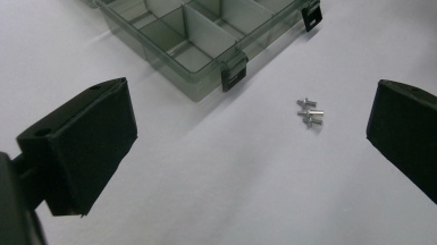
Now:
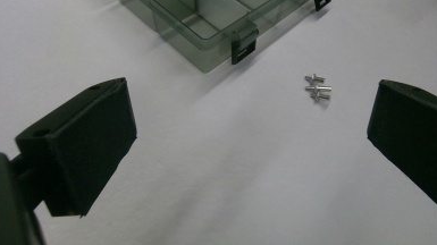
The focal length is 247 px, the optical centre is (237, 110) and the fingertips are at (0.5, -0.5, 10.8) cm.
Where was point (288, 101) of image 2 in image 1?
[281, 128]
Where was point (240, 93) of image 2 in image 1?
[231, 121]
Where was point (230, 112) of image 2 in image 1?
[223, 142]
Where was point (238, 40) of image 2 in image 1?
[228, 69]
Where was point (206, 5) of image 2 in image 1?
[195, 32]
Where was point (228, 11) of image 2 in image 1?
[217, 39]
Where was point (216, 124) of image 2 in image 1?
[208, 155]
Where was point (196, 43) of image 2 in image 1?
[185, 76]
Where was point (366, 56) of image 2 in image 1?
[357, 76]
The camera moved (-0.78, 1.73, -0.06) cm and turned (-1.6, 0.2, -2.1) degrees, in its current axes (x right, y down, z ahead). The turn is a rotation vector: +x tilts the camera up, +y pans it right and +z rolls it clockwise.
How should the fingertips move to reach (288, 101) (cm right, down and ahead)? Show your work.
In image 1: (281, 128)
Lens distortion: small
Without the rotation = (281, 128) rotated by (1.6, -0.2, 2.1) degrees = (279, 123)
Parallax in y = 123 - 101 = 22 px
Pixels from centre = 123 - 110 = 13 px
Depth = (focal length * move down - pixels from centre * move ahead) / parallax = (247 * 1.73 - 13 * (-0.06)) / 22 = (427.31 - (-0.78)) / 22 = 428.09 / 22 = 19.5 cm
Right of the camera = (x - centre x) * depth / focal length = (288 - 237) * 19.5 / 247 = 4.0 cm
Down from the camera = (y - centre y) * depth / focal length = (101 - 110) * 19.5 / 247 = -0.7 cm
Offset = (right, down, depth) - fingertips = (4.0, -0.7, 19.5) - (0.5, -0.5, 10.8) = (3.5, -0.2, 8.7) cm
Would the fingertips close on that exact spot? no
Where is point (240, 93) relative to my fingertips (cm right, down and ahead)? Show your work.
In image 1: (231, 121)
Lens distortion: small
Without the rotation = (231, 121) rotated by (1.6, -0.2, 2.1) degrees = (230, 114)
Parallax in y = 114 - 93 = 21 px
Pixels from centre = 114 - 110 = 4 px
Depth = (focal length * move down - pixels from centre * move ahead) / parallax = (247 * 1.73 - 4 * (-0.06)) / 21 = (427.31 - (-0.24)) / 21 = 427.55 / 21 = 20.4 cm
Right of the camera = (x - centre x) * depth / focal length = (240 - 237) * 20.4 / 247 = 0.2 cm
Down from the camera = (y - centre y) * depth / focal length = (93 - 110) * 20.4 / 247 = -1.4 cm
Offset = (right, down, depth) - fingertips = (0.2, -1.4, 20.4) - (0.5, -0.5, 10.8) = (-0.3, -0.9, 9.6) cm
Would the fingertips close on that exact spot? no
